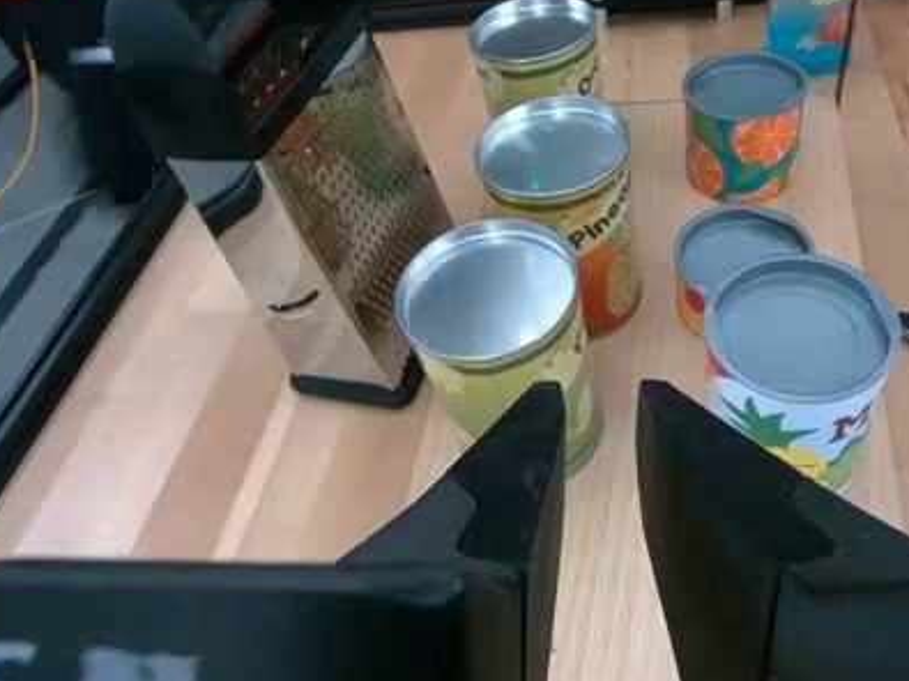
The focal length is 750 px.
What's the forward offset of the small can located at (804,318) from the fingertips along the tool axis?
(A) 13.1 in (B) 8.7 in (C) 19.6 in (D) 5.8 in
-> D
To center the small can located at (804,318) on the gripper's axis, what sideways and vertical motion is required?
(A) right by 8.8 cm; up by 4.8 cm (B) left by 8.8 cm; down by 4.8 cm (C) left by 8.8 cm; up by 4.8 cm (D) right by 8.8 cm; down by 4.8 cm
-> D
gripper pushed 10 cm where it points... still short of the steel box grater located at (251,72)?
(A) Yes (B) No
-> A
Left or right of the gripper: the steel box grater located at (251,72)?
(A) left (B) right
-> A
